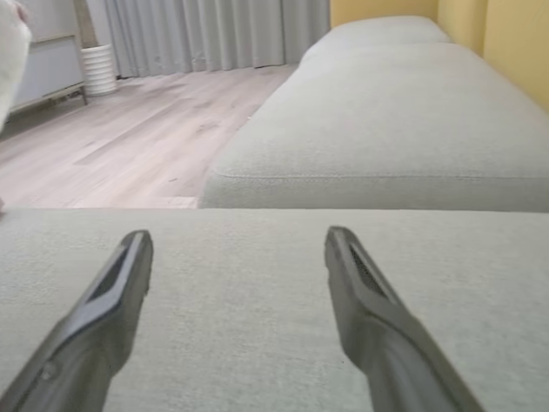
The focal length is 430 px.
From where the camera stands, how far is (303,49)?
3727mm

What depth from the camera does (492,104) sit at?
76.8cm

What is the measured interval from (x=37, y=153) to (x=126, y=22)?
7.656 ft

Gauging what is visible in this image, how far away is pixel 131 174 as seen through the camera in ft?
5.490

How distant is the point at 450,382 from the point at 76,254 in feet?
1.227

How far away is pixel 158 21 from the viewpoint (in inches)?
150.74

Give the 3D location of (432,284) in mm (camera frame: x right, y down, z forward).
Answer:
(106, 53, 300)

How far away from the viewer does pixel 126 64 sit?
13.366 ft

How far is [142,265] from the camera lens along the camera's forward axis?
0.096 meters

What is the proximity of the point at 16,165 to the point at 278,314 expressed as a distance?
2073 mm

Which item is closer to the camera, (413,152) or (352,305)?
(352,305)

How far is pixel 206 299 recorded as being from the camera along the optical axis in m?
0.301

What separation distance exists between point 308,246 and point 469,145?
0.372 metres

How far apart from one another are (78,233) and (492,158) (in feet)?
1.720

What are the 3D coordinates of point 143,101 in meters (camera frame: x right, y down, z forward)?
(-0.948, -0.754, 3.021)

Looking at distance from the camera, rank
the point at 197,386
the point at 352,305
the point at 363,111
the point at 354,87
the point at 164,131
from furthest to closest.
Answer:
the point at 164,131 → the point at 354,87 → the point at 363,111 → the point at 197,386 → the point at 352,305

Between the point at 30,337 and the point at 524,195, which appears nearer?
the point at 30,337

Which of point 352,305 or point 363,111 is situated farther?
point 363,111

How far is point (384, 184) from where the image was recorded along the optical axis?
59.8cm

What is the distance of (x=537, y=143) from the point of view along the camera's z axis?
623 mm

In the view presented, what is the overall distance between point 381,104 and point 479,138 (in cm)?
20.7

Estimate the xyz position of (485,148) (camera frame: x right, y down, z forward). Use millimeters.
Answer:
(286, -78, 611)

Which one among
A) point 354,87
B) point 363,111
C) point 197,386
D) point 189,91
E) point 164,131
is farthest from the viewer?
point 189,91
